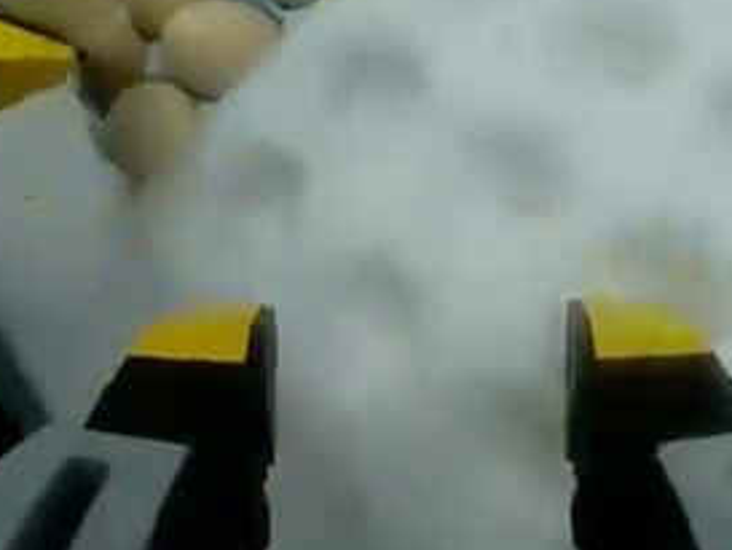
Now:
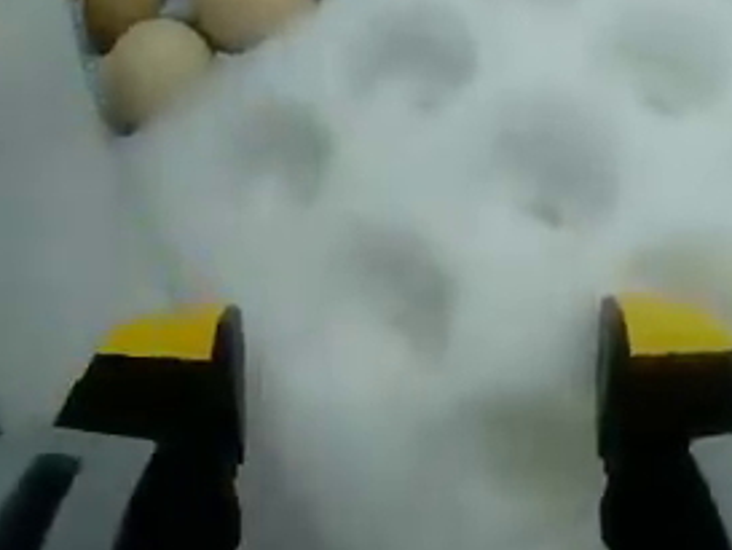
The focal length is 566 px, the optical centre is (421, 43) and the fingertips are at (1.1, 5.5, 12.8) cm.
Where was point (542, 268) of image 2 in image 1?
[512, 264]
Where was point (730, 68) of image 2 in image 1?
[682, 34]
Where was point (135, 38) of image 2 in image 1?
[126, 101]
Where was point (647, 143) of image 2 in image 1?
[609, 124]
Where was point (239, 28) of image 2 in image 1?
[211, 78]
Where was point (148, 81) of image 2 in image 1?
[145, 137]
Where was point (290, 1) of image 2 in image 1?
[255, 42]
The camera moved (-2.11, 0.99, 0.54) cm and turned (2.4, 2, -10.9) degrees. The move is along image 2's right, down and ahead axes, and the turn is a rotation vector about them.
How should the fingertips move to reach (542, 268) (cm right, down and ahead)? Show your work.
In image 1: (512, 264)
Lens distortion: large, but it has little effect on this depth
Corrected for the turn = (512, 264) rotated by (-2.4, -2, 10.9) degrees = (447, 302)
Shift in x = 447 - 542 = -95 px
Pixels from centre = 447 - 421 = 26 px
Depth = (focal length * move right - pixels from centre * move ahead) / shift = (566 * (-2.11) - 26 * 0.54) / (-95) = (-1194.26 - 14.04) / (-95) = -1208.3 / (-95) = 12.7 cm
Right of the camera ~ 2.9 cm
Down from the camera ~ 5.4 cm
From the fingertips = (right, down, depth) - fingertips = (2.9, 5.4, 12.7) - (1.1, 5.5, 12.8) = (1.8, -0.1, -0.1) cm
Between the fingers? yes
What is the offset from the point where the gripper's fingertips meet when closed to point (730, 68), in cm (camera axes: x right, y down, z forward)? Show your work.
In image 1: (682, 34)
Lens distortion: too large to triangulate
Depth by eye ~ 14.3 cm
Right of the camera ~ 8.8 cm
Down from the camera ~ 0.7 cm
From the fingertips = (right, down, depth) - fingertips = (8.8, 0.7, 14.3) - (1.1, 5.5, 12.8) = (7.7, -4.8, 1.5) cm
Between the fingers? no
